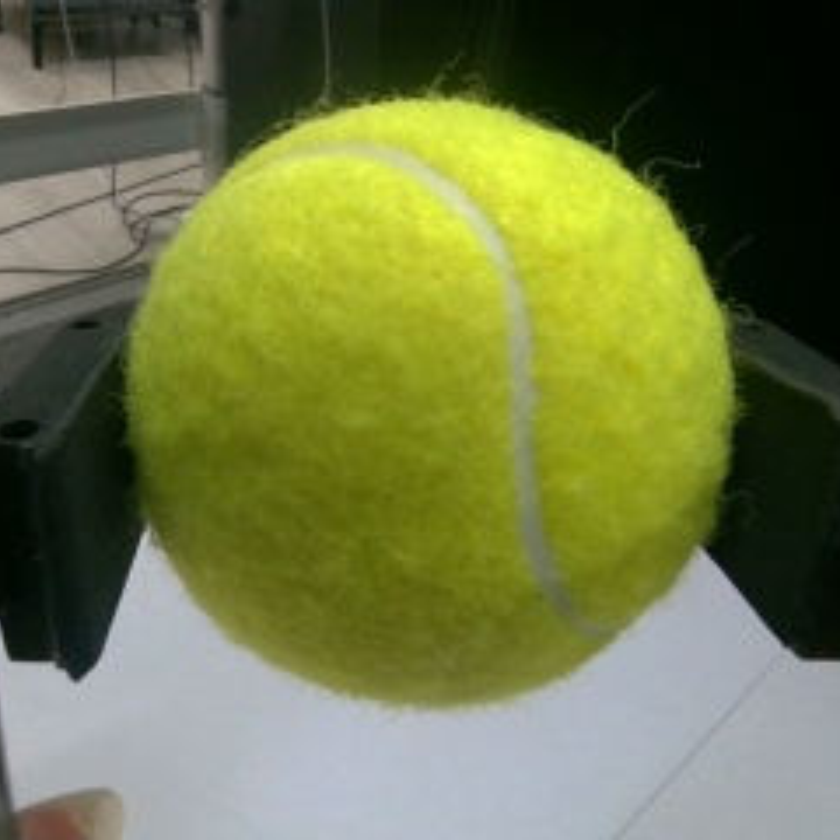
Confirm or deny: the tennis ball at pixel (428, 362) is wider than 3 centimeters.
Yes.
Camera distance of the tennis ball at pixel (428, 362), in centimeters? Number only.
7.2
